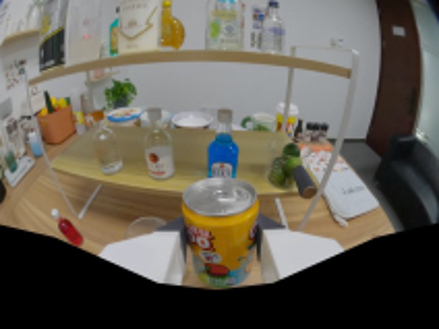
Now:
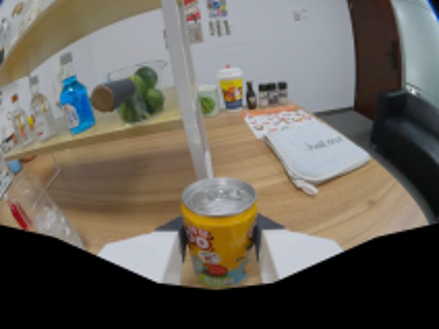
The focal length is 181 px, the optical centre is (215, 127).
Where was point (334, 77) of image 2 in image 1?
[354, 109]
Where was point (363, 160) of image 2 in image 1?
[374, 206]
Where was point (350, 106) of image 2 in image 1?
[363, 138]
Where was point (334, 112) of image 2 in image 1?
[347, 141]
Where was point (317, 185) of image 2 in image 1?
[347, 220]
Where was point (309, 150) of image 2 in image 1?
[344, 194]
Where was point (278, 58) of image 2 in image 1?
[308, 81]
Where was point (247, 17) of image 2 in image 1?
[288, 36]
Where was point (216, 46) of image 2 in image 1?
hidden
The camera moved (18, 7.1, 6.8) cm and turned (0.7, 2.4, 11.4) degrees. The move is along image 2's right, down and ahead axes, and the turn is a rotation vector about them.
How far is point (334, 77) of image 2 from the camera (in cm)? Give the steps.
Match in image 1: (354, 109)
Lens distortion: too large to triangulate
Depth ≈ 205.5 cm
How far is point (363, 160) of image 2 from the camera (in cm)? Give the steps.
Match in image 1: (374, 206)
Lens distortion: too large to triangulate
Depth ≈ 25.6 cm
